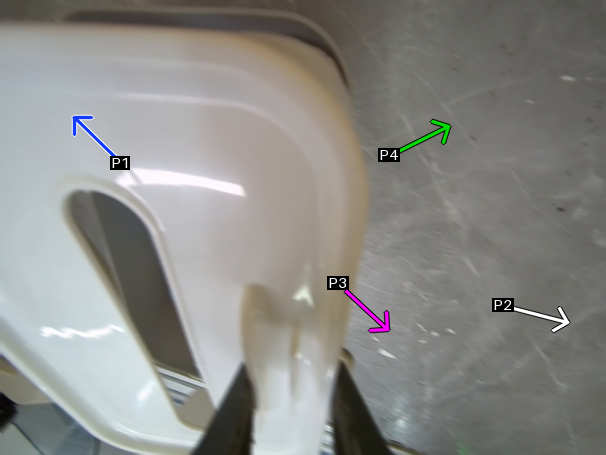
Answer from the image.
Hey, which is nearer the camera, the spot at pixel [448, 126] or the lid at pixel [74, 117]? lid at pixel [74, 117]
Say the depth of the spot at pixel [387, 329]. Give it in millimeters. 244
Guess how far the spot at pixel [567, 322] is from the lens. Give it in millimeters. 211
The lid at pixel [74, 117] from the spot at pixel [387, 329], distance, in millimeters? 255
